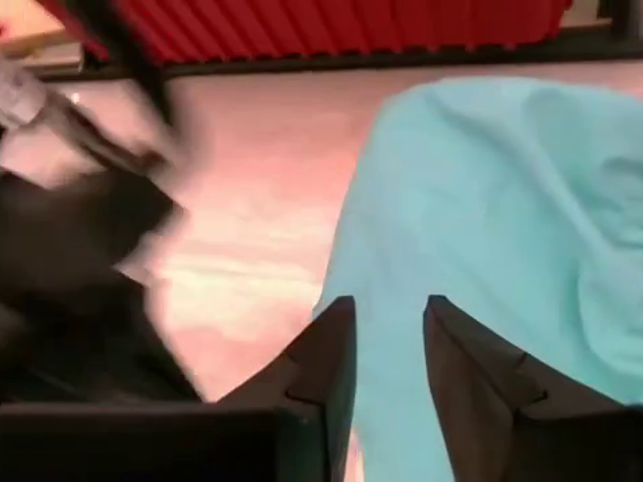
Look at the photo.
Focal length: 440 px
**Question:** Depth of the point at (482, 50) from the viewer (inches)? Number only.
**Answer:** 14.8

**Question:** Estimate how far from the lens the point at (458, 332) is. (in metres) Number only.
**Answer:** 0.081

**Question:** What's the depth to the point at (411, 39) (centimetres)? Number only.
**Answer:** 38.1

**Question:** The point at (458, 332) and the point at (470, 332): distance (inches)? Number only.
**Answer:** 0.1

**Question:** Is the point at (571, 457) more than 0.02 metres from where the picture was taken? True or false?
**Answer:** true

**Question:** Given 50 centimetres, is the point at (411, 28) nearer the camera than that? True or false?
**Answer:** true

